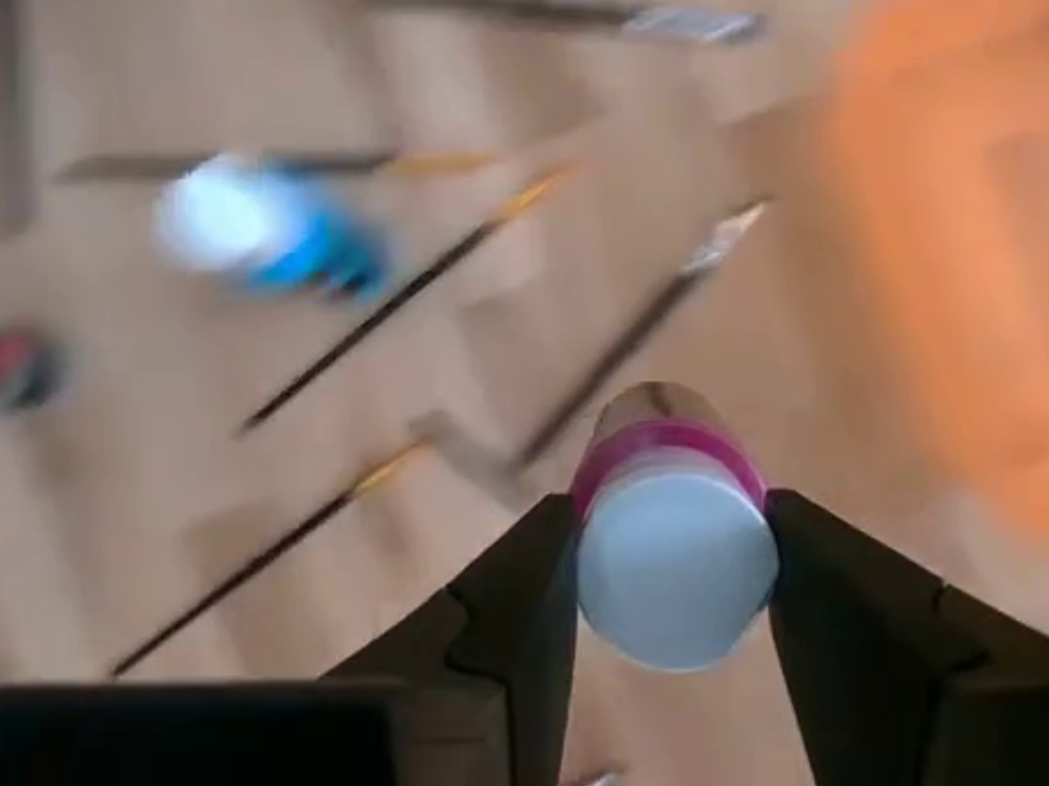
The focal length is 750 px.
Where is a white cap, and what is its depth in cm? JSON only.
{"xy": [677, 548], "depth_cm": 9.6}
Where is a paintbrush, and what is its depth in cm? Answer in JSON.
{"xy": [539, 187], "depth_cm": 29.5}
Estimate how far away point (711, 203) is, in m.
0.296
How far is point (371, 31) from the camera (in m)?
0.293
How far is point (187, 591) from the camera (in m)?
0.300
